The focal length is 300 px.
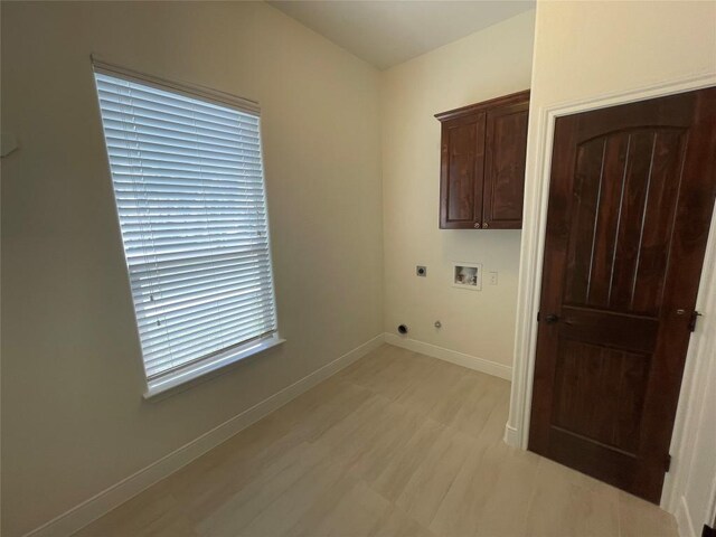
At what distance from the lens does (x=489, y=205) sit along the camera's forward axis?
2287 millimetres

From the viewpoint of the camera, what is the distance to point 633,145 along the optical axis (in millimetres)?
1377

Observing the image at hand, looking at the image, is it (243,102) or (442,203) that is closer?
(243,102)

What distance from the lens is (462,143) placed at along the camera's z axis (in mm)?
2348

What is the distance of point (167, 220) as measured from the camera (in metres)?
1.67

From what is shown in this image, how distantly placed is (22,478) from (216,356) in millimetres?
925

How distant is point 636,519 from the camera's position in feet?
4.70

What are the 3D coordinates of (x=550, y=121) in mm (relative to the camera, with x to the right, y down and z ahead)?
(1007, -768, 1545)

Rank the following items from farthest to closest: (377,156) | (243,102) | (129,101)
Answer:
(377,156)
(243,102)
(129,101)

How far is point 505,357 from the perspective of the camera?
8.70 ft

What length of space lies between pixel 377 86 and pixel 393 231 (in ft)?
4.74

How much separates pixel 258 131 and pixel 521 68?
79.7 inches

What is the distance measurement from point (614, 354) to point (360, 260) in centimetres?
204

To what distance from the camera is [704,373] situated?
51.4 inches

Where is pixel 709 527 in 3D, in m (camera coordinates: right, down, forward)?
(1.35, 0.99, 1.13)

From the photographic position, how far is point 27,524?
4.38ft

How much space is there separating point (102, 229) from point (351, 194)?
6.17 ft

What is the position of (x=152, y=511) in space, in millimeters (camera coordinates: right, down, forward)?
(-1078, 1278, 1555)

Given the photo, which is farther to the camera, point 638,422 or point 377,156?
point 377,156

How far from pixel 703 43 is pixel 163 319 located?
283 centimetres

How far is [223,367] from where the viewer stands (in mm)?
1940

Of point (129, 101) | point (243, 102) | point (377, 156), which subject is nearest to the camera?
point (129, 101)

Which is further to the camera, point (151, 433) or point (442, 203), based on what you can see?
point (442, 203)
